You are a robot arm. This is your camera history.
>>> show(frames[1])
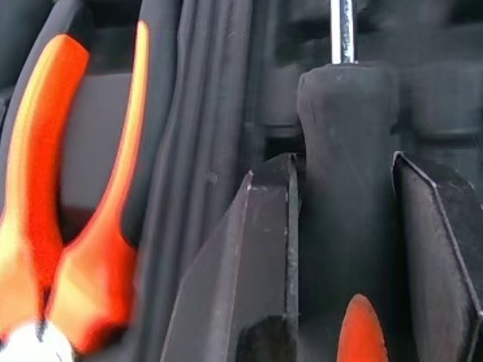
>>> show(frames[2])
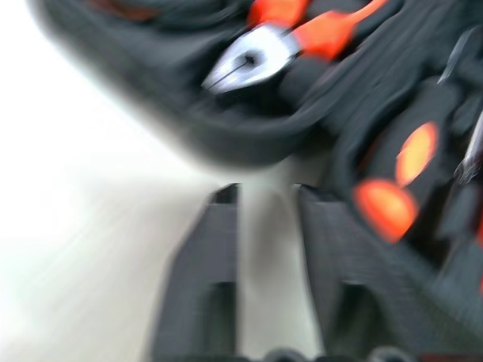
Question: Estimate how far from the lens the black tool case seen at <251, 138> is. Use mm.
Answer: 98mm

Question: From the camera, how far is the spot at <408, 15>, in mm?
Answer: 141mm

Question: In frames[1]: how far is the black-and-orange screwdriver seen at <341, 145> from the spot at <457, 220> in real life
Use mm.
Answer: 31mm

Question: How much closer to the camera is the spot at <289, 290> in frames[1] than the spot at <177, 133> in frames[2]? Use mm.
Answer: 56mm

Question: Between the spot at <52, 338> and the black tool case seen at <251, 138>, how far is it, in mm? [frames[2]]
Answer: 77mm

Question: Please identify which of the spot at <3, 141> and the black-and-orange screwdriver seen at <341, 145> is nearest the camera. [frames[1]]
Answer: the black-and-orange screwdriver seen at <341, 145>

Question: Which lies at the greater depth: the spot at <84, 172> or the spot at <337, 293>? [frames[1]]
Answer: the spot at <84, 172>

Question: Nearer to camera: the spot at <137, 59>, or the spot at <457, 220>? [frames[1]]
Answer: the spot at <457, 220>

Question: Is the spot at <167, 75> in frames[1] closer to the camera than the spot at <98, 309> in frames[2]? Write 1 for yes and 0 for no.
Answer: 0

